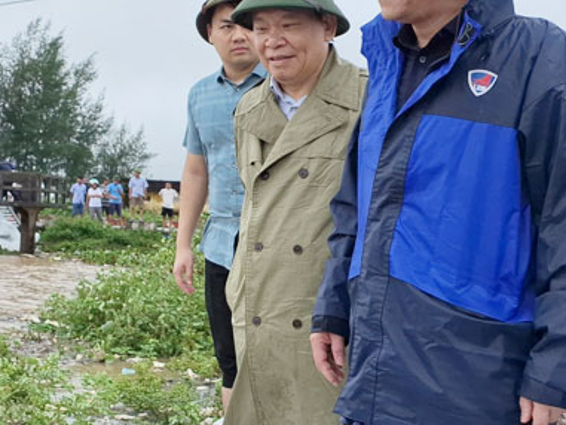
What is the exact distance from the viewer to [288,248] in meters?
2.37

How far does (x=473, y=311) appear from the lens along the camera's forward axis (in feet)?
5.66

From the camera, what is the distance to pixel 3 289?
484 inches

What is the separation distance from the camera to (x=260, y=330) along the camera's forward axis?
2389 mm

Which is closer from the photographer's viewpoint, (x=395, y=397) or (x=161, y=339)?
(x=395, y=397)

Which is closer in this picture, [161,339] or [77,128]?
[161,339]

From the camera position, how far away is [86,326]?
26.5 feet

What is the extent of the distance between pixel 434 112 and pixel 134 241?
19.6 m

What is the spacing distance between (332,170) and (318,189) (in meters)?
0.06

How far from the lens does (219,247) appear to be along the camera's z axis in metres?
3.35

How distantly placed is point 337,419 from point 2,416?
9.44 feet

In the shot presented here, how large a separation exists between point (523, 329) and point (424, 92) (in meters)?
0.49

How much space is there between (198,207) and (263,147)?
1114 millimetres

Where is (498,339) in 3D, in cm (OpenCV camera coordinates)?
(38, 22, 171)

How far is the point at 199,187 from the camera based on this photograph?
3.60 meters

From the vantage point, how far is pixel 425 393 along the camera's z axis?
1.75 metres

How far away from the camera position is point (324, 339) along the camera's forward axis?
2.07 meters

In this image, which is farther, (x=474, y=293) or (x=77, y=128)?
(x=77, y=128)

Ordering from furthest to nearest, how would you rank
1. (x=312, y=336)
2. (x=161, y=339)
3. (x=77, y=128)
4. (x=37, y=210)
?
1. (x=77, y=128)
2. (x=37, y=210)
3. (x=161, y=339)
4. (x=312, y=336)

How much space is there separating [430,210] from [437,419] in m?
0.38

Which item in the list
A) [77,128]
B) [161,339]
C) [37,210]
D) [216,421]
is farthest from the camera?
[77,128]

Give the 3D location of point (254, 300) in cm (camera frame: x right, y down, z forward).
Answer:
(-7, 22, 240)

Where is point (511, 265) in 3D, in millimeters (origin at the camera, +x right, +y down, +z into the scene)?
(411, 95, 1741)
